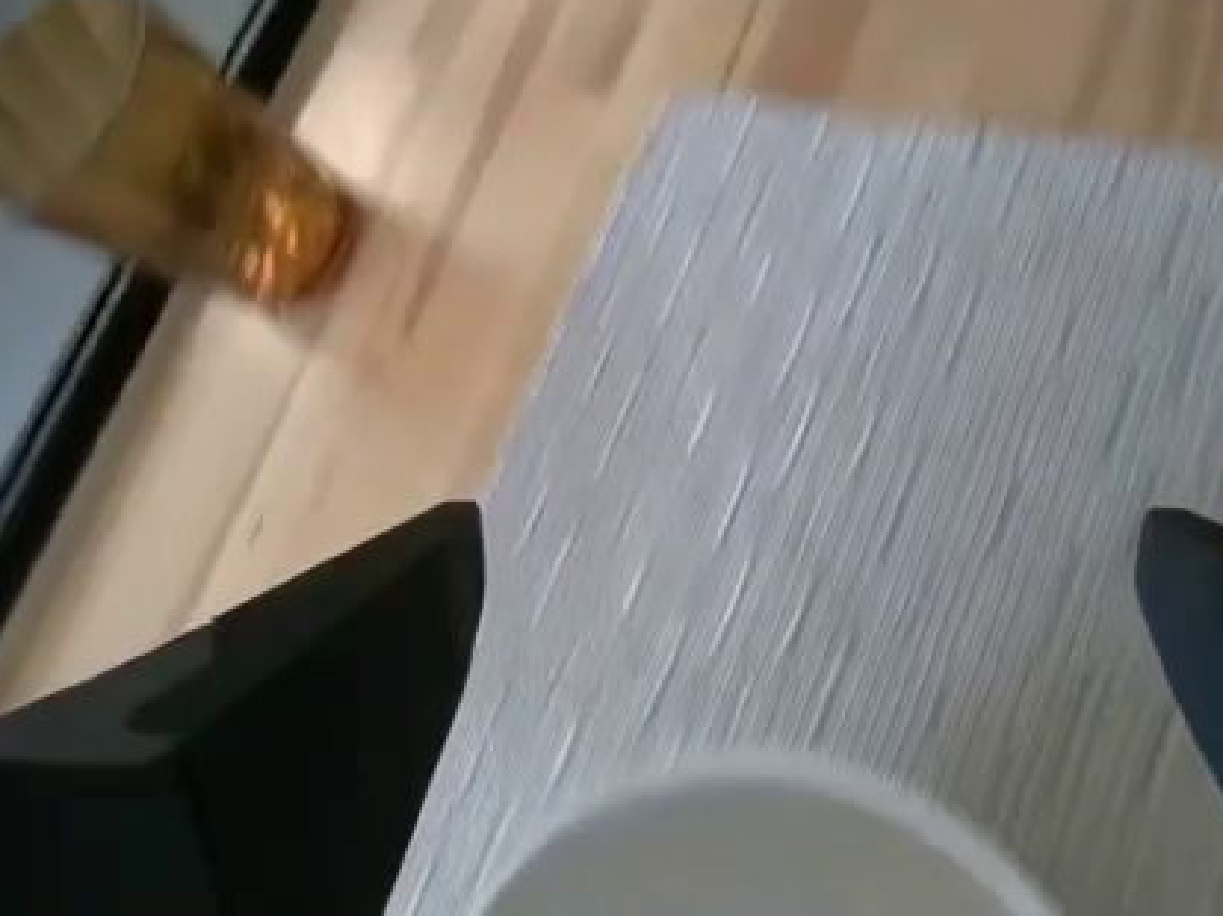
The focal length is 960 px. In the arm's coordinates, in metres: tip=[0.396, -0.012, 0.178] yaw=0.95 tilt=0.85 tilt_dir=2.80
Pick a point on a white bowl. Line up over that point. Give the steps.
White bowl: pixel (745, 837)
Spot straight below the gripper: (978, 739)
Gap right in the image ≈ -0.056 m
Gap up in the image ≈ -0.024 m
Image right, in the arm's axes = (cos(yaw), sin(yaw)) = (cos(0.95), sin(0.95)) = (0.582, 0.813)
Image up, in the arm's axes = (-sin(yaw), cos(yaw)) = (-0.813, 0.582)
Move = gap right · image right + gap up · image up = -0.056 · (0.582, 0.813) + (-0.024) · (-0.813, 0.582) = (-0.013, -0.059) m
Goal = tip + move = (0.396, -0.012) + (-0.013, -0.059) = (0.383, -0.071) m
Distance to move = √((-0.013)² + (-0.059)²) = 0.060 m
Already lined up (within 0.02 m)? 0.060 ≥ 0.02, so no
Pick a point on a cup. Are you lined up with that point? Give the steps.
Cup: pixel (107, 137)
Spot straight below the gripper: (978, 739)
Gap right in the image ≈ -0.253 m
Gap up in the image ≈ 0.188 m
Image right, in the arm's axes = (cos(yaw), sin(yaw)) = (cos(0.95), sin(0.95)) = (0.582, 0.813)
Image up, in the arm's axes = (-sin(yaw), cos(yaw)) = (-0.813, 0.582)
Move = gap right · image right + gap up · image up = -0.253 · (0.582, 0.813) + 0.188 · (-0.813, 0.582) = (-0.300, -0.096) m
Goal = tip + move = (0.396, -0.012) + (-0.300, -0.096) = (0.096, -0.108) m
Distance to move = √((-0.300)² + (-0.096)²) = 0.315 m
Lined up (within 0.02 m)? 0.315 ≥ 0.02, so no
